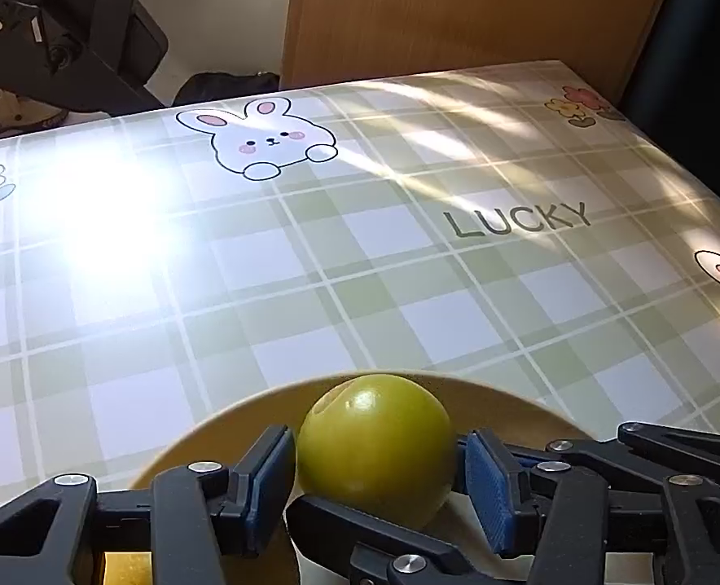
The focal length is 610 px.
Based on this photo, what's the distance between the spot at pixel (x=218, y=278) and the spot at pixel (x=218, y=241), in centimeters? No need to be exact. Just the number.
Answer:
2
In this picture, how far from the camera is the spot at pixel (x=298, y=283), in centimeters? No need to be exact. Just the number.
Answer:
26
Relative to the spot at pixel (x=218, y=241), how far back does the spot at pixel (x=703, y=77) sit, in centimeters? No need to be exact. Just the number.
Answer:
17
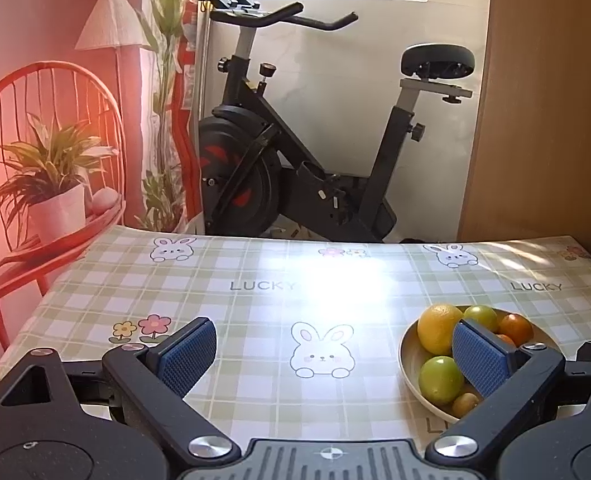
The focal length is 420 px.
Based on this photo, what's the distance between the spot at pixel (x=464, y=28) and the spot at pixel (x=144, y=66), in centimeters? No need to be exact. Just the number.
Answer:
98
In this picture, how far from the camera is the spot at pixel (x=464, y=28), in centimeters? No need to be exact. Just the number.
Answer:
115
Relative to the spot at pixel (x=168, y=7), how far back does the spot at pixel (x=362, y=200) sit, in centimeters? No need to be exact. Just the number.
Answer:
32
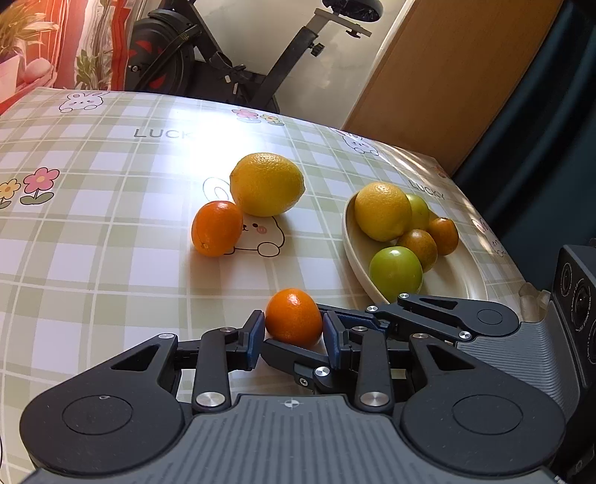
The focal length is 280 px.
Based on this photo, what's the distance between the spot at pixel (x=184, y=215) and the spot at pixel (x=386, y=196), in centimeters? No need to be exact. Just the number.
Answer:
18
In this picture, how far from the camera is the spot at pixel (x=95, y=55), in centimeters? No need to be exact. Just the number.
Answer:
53
Relative to the spot at pixel (x=70, y=302), how far back does the spot at pixel (x=145, y=132) sit, in centimeters? No need to be exact. Just the number.
Answer:
13
